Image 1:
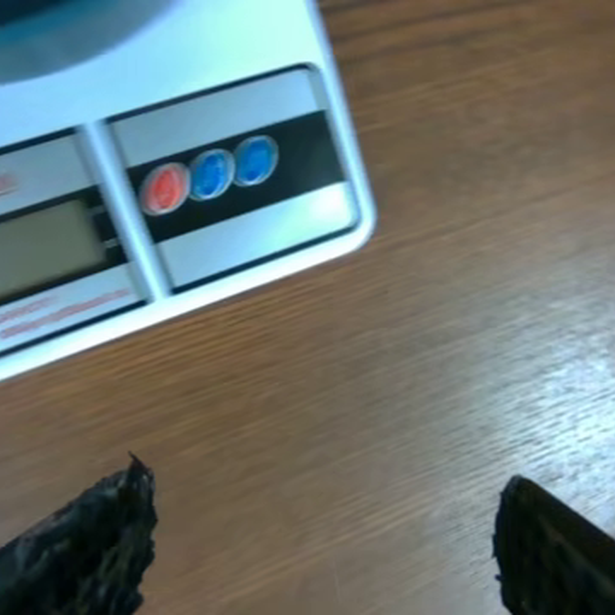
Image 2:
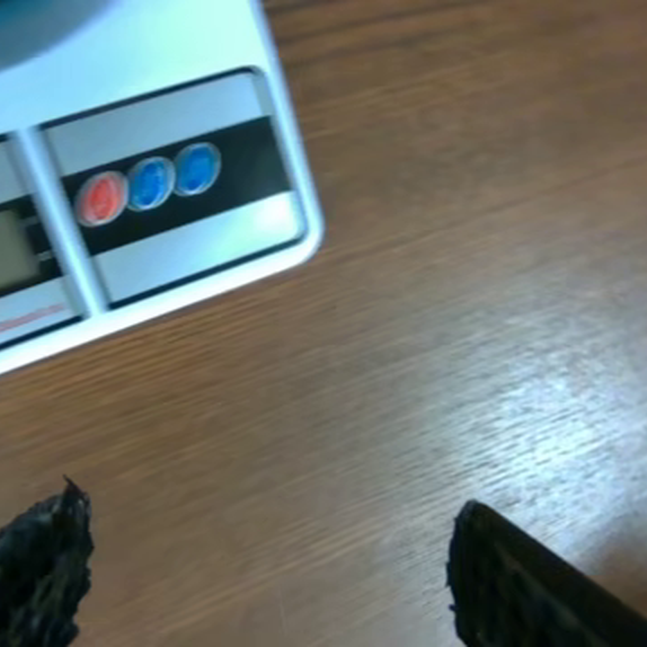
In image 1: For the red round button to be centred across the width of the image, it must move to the right.
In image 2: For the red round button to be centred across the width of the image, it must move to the right.
